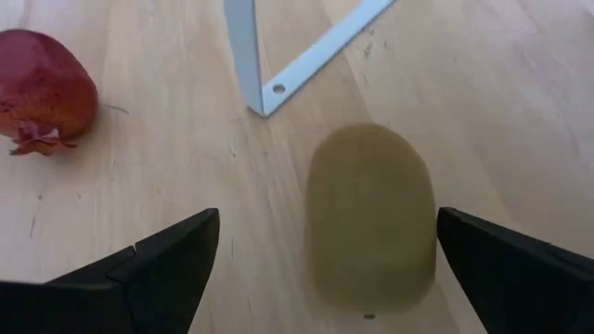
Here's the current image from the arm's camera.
Looking down the gripper's axis, how far ahead of the tips is the dark red ball?
28 millimeters.
I need to point straight at the dark red ball. How much left/right, how much up/down?
[A] 115 millimeters to the left, 42 millimeters up
[B] 115 millimeters to the right, 42 millimeters down
[C] 115 millimeters to the right, 42 millimeters up
[D] 115 millimeters to the left, 42 millimeters down
[A] 115 millimeters to the left, 42 millimeters up
